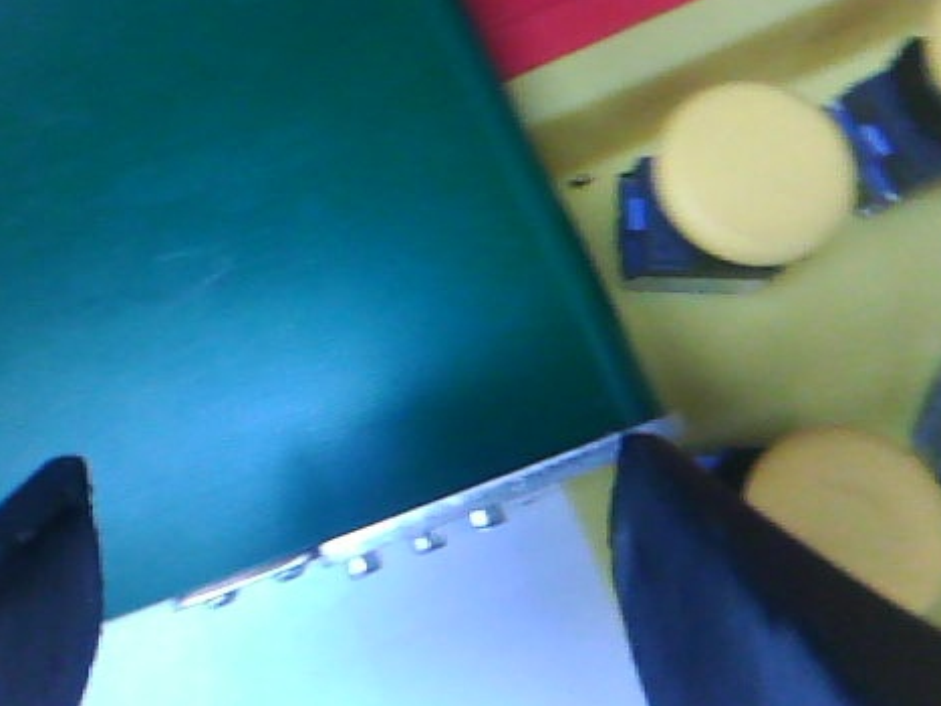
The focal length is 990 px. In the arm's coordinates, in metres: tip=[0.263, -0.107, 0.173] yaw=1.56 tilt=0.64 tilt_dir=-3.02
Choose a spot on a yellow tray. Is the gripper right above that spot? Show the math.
Yellow tray: at (841, 343)
Going straight down, the gripper lands at: (411, 525)
Error right in the picture ≈ 0.114 m
Error up in the picture ≈ 0.046 m
Picture right, in the arm's axes = (cos(yaw), sin(yaw)) = (cos(1.56), sin(1.56)) = (0.011, 1.000)
Picture up, in the arm's axes = (-sin(yaw), cos(yaw)) = (-1.000, 0.011)
Move = error right · picture right + error up · picture up = 0.114 · (0.011, 1.000) + 0.046 · (-1.000, 0.011) = (-0.045, 0.115) m
Goal = tip + move = (0.263, -0.107) + (-0.045, 0.115) = (0.218, 0.008) m
Distance to move = √((-0.045)² + 0.115²) = 0.123 m
Lined up (within 0.02 m)? 0.123 ≥ 0.02, so no
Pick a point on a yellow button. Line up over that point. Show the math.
Yellow button: at (756, 172)
Going straight down, the gripper lands at: (411, 525)
Error right in the picture ≈ 0.072 m
Error up in the picture ≈ 0.068 m
Picture right, in the arm's axes = (cos(yaw), sin(yaw)) = (cos(1.56), sin(1.56)) = (0.011, 1.000)
Picture up, in the arm's axes = (-sin(yaw), cos(yaw)) = (-1.000, 0.011)
Move = error right · picture right + error up · picture up = 0.072 · (0.011, 1.000) + 0.068 · (-1.000, 0.011) = (-0.067, 0.073) m
Goal = tip + move = (0.263, -0.107) + (-0.067, 0.073) = (0.196, -0.034) m
Distance to move = √((-0.067)² + 0.073²) = 0.099 m
Lined up already (within 0.02 m)? 0.099 ≥ 0.02, so no
